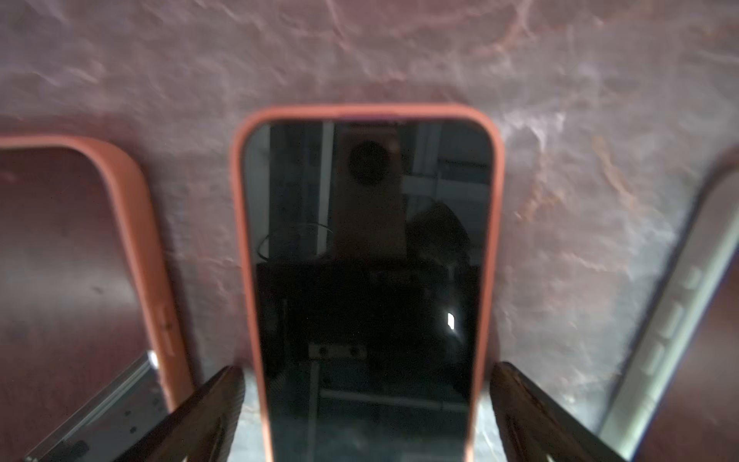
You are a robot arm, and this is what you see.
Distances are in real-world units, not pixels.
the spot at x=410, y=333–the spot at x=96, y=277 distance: 107 mm.
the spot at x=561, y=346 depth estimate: 96 mm.
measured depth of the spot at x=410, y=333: 88 mm.
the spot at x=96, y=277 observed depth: 87 mm.
